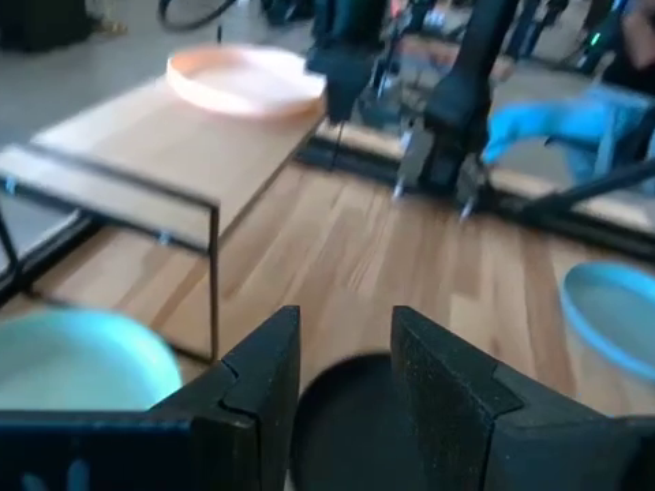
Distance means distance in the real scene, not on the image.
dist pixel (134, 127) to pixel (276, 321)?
0.381 meters
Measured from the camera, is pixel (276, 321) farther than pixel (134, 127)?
no
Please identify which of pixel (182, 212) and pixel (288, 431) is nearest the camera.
pixel (288, 431)
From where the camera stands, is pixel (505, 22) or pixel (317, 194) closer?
pixel (505, 22)
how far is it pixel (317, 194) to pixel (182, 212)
0.354 meters
